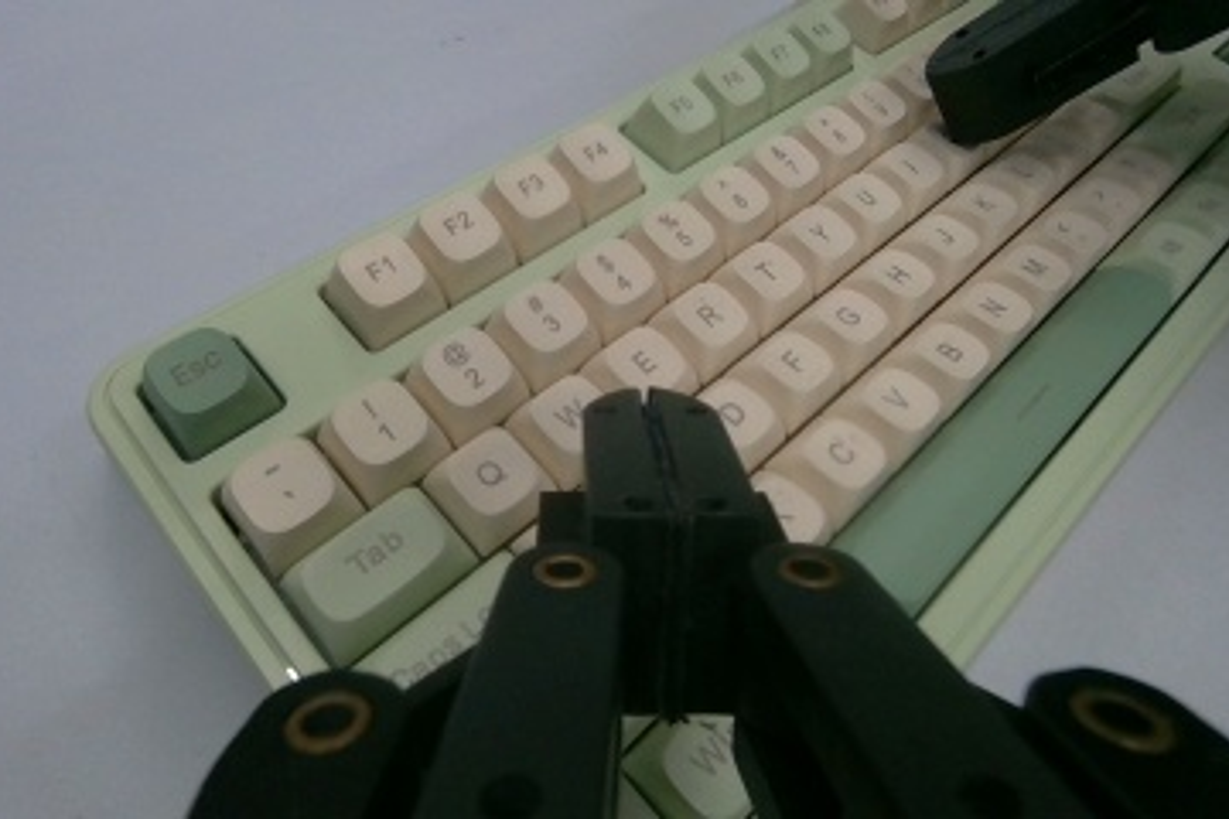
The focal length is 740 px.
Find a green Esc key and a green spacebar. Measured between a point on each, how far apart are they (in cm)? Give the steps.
Green Esc key: pixel (213, 397), depth: about 12.6 cm
Green spacebar: pixel (920, 523), depth: about 13.3 cm
Offset across the image: about 12.6 cm
Depth offset = 13.3 - 12.6 = 0.7 cm
Total distance = sqrt(offset across the image^2 + depth offset^2) = sqrt(12.6^2 + 0.7^2) = 12.6 cm
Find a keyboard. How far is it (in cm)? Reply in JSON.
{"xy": [937, 308], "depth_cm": 16.8}
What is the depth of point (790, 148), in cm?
17.8
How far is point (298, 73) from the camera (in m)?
0.238
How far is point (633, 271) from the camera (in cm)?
15.3
